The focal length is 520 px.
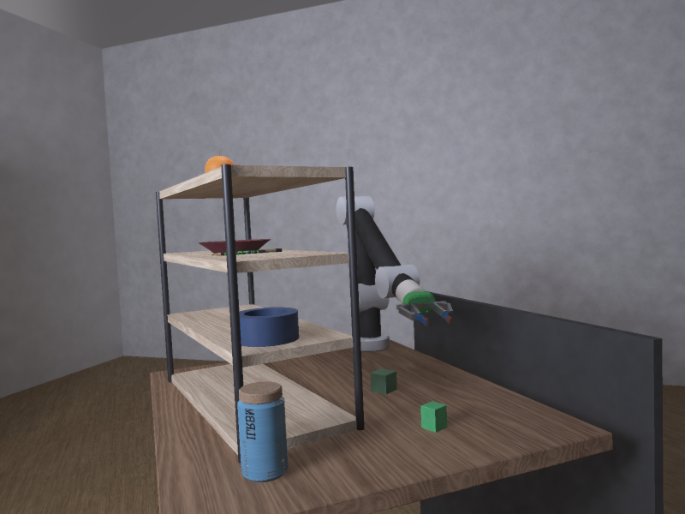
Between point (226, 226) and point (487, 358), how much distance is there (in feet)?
2.607

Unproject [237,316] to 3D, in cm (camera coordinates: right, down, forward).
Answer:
(-15.9, 9.0, 78.6)

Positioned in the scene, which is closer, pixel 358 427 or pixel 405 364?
pixel 358 427

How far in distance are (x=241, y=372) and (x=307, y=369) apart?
527 mm

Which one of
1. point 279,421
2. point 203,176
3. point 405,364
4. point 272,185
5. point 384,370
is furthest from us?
point 405,364

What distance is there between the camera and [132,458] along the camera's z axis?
2328mm

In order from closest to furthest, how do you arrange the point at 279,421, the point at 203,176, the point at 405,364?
the point at 279,421 < the point at 203,176 < the point at 405,364

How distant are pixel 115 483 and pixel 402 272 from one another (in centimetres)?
158.0

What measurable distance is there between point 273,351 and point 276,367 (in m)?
0.537

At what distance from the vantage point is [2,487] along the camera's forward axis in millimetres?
2116

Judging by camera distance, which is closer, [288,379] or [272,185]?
[272,185]

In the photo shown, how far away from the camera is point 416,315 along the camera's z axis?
1.160m

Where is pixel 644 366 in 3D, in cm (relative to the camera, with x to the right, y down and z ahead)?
(51.1, 18.5, 87.9)

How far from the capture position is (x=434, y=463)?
77.0cm

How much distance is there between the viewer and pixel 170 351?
1243mm

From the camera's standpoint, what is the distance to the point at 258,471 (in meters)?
0.727

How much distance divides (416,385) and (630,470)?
421 millimetres

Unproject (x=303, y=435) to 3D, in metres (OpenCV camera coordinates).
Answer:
(-0.064, 0.294, 0.856)

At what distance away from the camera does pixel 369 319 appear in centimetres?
146.7

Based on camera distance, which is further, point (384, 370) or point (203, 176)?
point (384, 370)

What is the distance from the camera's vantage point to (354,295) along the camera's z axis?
2.918 ft

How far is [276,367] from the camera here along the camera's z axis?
1.332 metres

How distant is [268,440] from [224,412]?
276 millimetres
